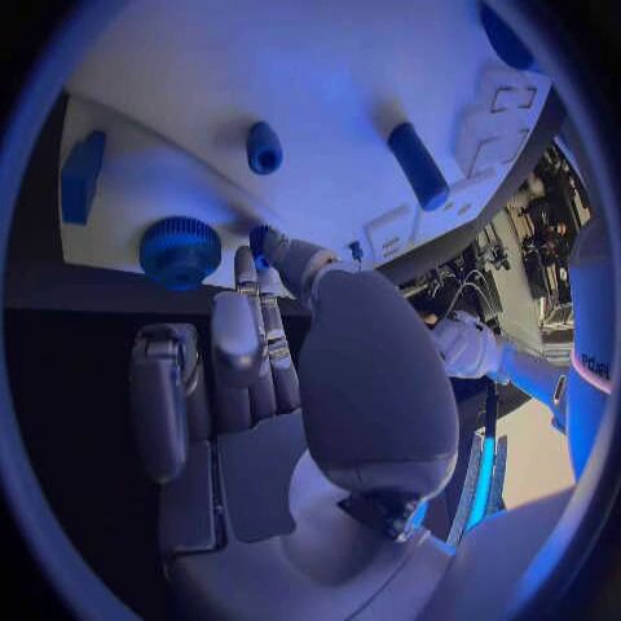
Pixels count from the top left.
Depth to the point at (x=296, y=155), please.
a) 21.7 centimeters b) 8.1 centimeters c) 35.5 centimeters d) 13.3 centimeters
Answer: b) 8.1 centimeters
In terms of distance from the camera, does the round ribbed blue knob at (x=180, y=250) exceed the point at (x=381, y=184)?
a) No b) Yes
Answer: a) No
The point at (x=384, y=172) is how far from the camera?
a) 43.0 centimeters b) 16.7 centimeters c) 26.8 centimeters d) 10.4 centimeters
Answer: d) 10.4 centimeters
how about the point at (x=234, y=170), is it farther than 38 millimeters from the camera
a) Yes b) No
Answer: a) Yes
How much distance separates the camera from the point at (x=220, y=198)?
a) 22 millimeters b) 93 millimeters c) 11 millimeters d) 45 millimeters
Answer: b) 93 millimeters
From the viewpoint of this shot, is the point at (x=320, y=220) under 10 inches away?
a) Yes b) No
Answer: a) Yes
